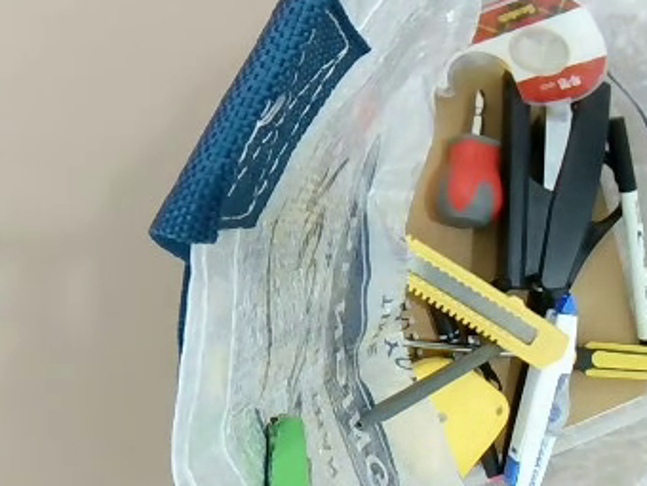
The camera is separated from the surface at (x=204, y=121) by 34.3 cm.
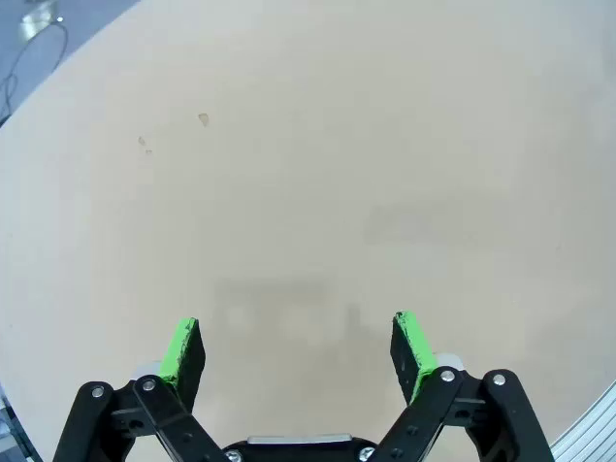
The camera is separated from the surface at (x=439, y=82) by 25.5 cm.
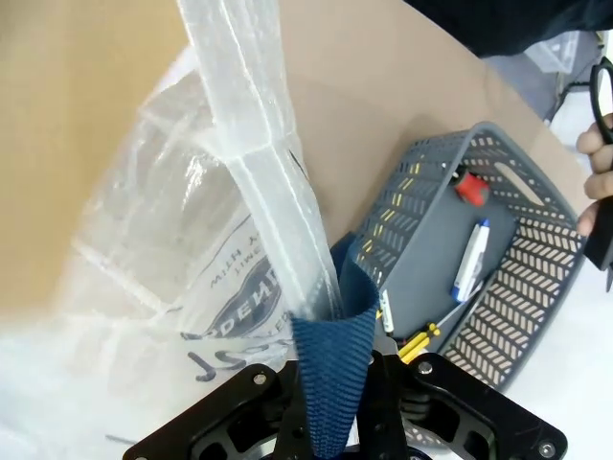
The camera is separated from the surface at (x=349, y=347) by 8.5 cm.
